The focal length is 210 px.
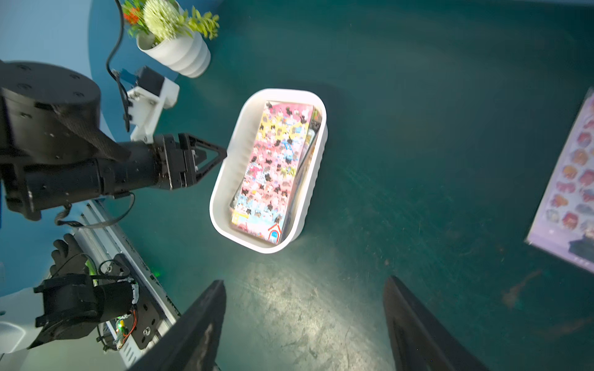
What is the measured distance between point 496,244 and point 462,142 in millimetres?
135

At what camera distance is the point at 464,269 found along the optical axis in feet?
0.882

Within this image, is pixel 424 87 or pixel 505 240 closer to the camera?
pixel 505 240

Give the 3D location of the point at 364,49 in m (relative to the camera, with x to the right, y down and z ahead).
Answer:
(0.131, -0.233, 0.400)

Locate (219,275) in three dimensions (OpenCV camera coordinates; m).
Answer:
(-0.144, 0.169, 0.392)

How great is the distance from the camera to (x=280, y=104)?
0.378 meters

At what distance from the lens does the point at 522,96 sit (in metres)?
0.292

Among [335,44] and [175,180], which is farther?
[335,44]

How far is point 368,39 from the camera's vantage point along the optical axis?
1.320 feet

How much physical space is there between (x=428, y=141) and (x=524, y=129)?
11.5 centimetres

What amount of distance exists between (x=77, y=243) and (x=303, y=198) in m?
0.662

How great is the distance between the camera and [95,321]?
0.374m

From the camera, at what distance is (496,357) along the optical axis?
0.240m

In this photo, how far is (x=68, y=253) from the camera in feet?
1.774

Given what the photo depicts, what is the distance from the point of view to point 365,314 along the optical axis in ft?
0.968

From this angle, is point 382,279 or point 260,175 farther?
point 260,175

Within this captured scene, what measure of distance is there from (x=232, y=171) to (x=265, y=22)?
0.379 m
